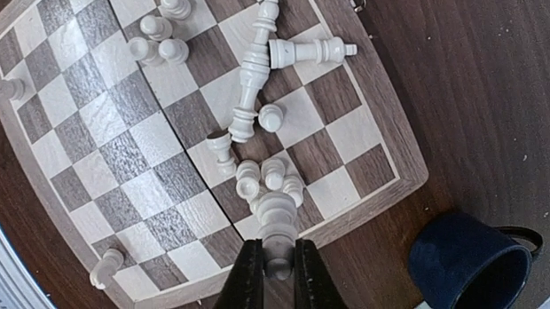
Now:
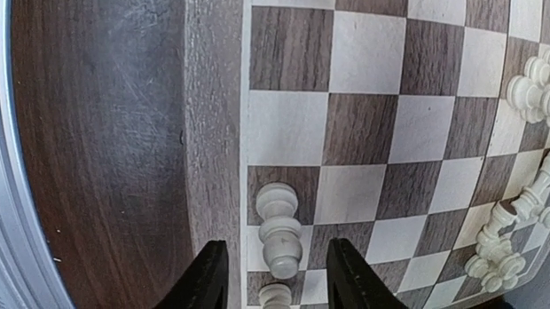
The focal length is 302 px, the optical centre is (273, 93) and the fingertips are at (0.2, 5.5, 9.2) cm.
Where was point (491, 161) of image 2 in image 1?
[171, 109]
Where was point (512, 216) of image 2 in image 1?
[218, 140]
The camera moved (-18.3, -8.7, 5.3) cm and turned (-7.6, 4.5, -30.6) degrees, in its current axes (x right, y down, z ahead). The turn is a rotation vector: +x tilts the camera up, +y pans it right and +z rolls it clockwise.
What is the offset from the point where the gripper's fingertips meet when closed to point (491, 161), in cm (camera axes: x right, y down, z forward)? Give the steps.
Match in image 1: (171, 109)
Lens distortion: too large to triangulate
Estimated depth ~ 12.6 cm
Right of the camera ~ 11.4 cm
Down from the camera ~ 3.5 cm
From the fingertips = (right, down, depth) - fingertips = (11.4, 3.5, 12.6) - (0.2, 5.5, 9.2) = (11.2, -2.0, 3.4) cm
If I closed now, would that point be between the fingertips? no
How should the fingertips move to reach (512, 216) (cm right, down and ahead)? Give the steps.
Match in image 1: (218, 140)
Lens distortion: too large to triangulate
Estimated depth ~ 11.9 cm
Right of the camera ~ 13.1 cm
Down from the camera ~ 6.7 cm
From the fingertips = (right, down, depth) - fingertips = (13.1, 6.7, 11.9) - (0.2, 5.5, 9.2) = (12.9, 1.2, 2.7) cm
If I closed now, would that point be between the fingertips? no
